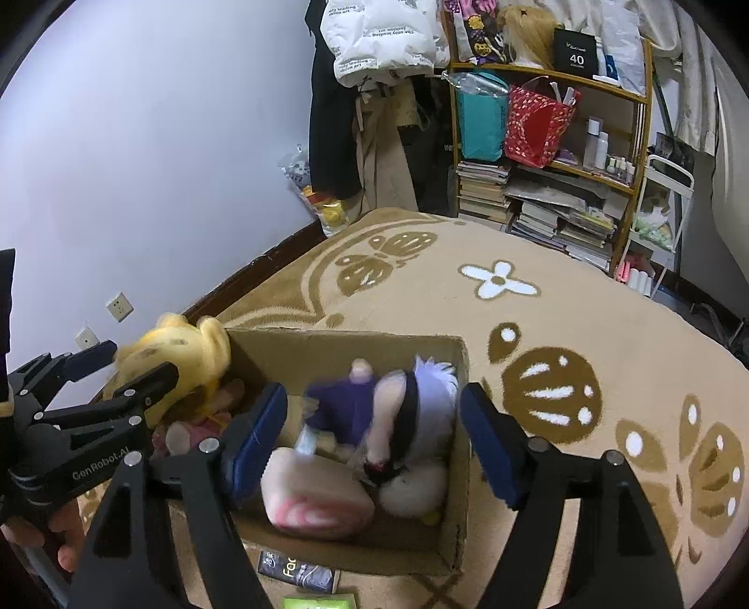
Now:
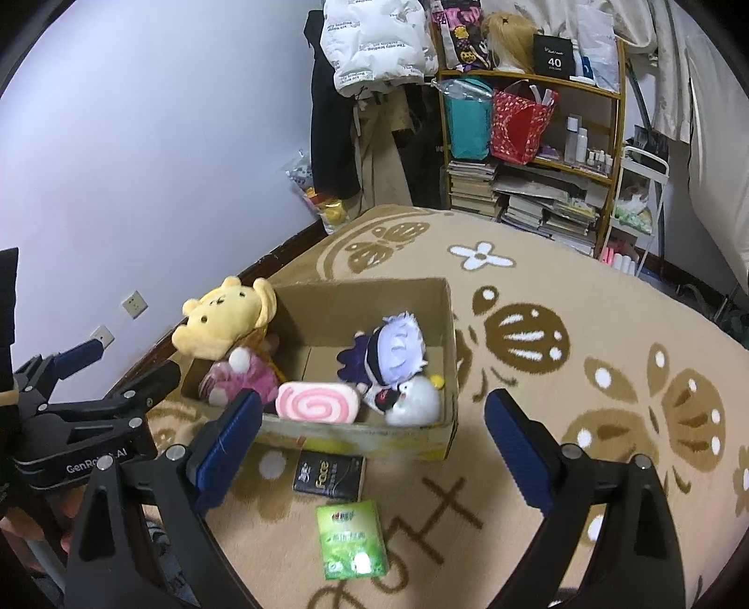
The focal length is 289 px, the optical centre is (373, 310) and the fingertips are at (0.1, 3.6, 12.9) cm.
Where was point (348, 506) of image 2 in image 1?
[320, 601]
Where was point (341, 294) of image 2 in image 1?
[315, 346]
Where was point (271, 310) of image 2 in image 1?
[222, 362]
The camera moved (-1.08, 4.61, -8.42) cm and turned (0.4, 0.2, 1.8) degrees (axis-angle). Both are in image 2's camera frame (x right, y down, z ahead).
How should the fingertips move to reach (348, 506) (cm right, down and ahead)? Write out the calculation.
Match in image 1: (320, 601)
Lens distortion: too large to triangulate
Depth ≈ 20.7 cm
Right of the camera ≈ -2.2 cm
Down from the camera ≈ 16.8 cm
Offset = (right, down, depth) − fingertips = (-2.2, 16.8, 20.7) − (0.1, 3.6, 12.9) = (-2.3, 13.2, 7.8) cm
Between the fingers? no
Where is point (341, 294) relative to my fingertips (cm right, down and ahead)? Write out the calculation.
Match in image 1: (315, 346)
Lens distortion: small
Without the rotation = (315, 346) rotated by (-0.4, -0.2, -1.8) degrees = (315, 350)
Parallax in y = 350 − 294 = 56 px
Pixels from centre = 350 − 310 = 40 px
Depth = (focal length × move down − pixels from centre × move ahead) / parallax = (289 × 4.61 − 40 × (-8.42)) / 56 = (1332.29 − (-336.8)) / 56 = 1669.09 / 56 = 29.8 cm
Right of the camera = (x − centre x) × depth / focal length = (341 − 373) × 29.8 / 289 = -3.3 cm
Down from the camera = (y − centre y) × depth / focal length = (294 − 310) × 29.8 / 289 = -1.6 cm
Offset = (right, down, depth) − fingertips = (-3.3, -1.6, 29.8) − (0.1, 3.6, 12.9) = (-3.4, -5.2, 16.9) cm
Between the fingers? no
